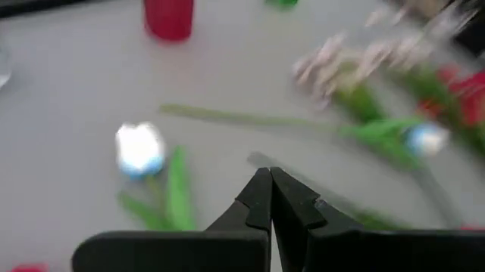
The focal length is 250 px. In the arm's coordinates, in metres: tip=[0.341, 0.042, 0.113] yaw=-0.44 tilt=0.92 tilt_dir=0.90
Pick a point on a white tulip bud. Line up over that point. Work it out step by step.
White tulip bud: at (140, 148)
Where the gripper would land: (216, 230)
Gap right in the picture ≈ -0.071 m
Gap up in the picture ≈ 0.056 m
Picture right, in the arm's axes = (cos(yaw), sin(yaw)) = (cos(-0.44), sin(-0.44)) = (0.905, -0.426)
Picture up, in the arm's axes = (-sin(yaw), cos(yaw)) = (0.426, 0.905)
Move = gap right × picture right + gap up × picture up = -0.071 × (0.905, -0.426) + 0.056 × (0.426, 0.905) = (-0.040, 0.081) m
New position = tip + move = (0.341, 0.042) + (-0.040, 0.081) = (0.301, 0.123) m
Length of the move = √((-0.040)² + 0.081²) = 0.090 m
Lined up to begin with (within 0.02 m)? 0.090 ≥ 0.02, so no
